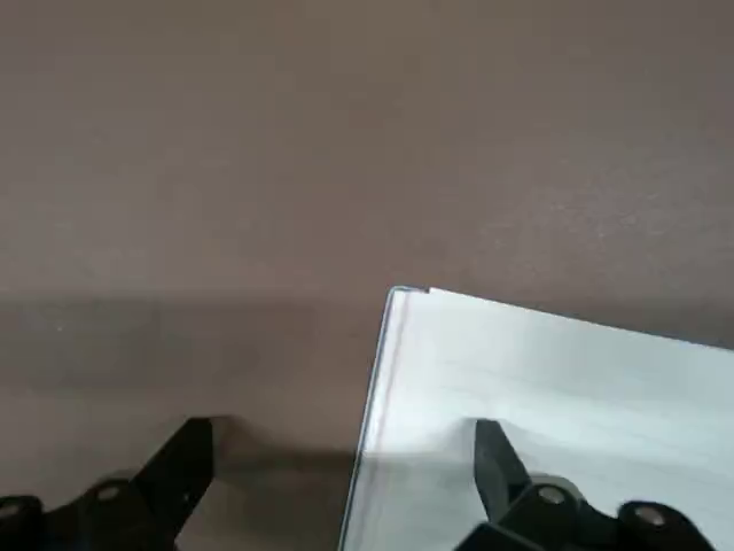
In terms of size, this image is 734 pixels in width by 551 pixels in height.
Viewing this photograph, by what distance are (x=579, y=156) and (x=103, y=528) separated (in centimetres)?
16.3

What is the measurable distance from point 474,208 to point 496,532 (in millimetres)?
101

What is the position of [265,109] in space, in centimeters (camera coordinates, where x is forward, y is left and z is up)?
(15.2, 3.5, 5.9)

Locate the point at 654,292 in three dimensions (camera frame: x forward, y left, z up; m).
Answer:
(0.148, -0.096, -0.003)

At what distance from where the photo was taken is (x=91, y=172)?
0.15 metres

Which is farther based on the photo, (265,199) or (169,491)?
(265,199)

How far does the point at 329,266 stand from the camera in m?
0.15

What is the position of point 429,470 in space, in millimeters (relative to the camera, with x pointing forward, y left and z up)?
(143, -20, -61)

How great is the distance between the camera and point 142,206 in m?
0.15

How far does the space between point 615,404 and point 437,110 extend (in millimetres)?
111

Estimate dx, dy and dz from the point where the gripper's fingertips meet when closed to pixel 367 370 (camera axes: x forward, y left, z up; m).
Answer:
(-0.006, -0.008, 0.021)

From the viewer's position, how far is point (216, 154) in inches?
5.99

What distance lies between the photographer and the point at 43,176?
153 millimetres

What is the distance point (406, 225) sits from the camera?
0.493ft

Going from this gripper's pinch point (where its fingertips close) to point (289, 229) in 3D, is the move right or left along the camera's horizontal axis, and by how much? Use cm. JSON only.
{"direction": "left", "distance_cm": 1.9}

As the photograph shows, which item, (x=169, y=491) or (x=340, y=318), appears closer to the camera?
(x=169, y=491)

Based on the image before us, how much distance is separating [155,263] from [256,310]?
39 mm

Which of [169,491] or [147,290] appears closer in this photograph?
[169,491]

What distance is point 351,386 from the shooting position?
0.15m

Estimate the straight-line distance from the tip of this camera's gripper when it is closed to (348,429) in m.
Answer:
0.006

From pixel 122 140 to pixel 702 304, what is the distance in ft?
0.67

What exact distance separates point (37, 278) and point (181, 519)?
0.321 feet

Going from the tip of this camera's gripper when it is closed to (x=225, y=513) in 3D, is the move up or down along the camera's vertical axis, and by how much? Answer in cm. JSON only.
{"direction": "down", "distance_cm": 2.8}

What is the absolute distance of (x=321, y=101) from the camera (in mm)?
152

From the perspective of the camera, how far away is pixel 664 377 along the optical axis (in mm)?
138
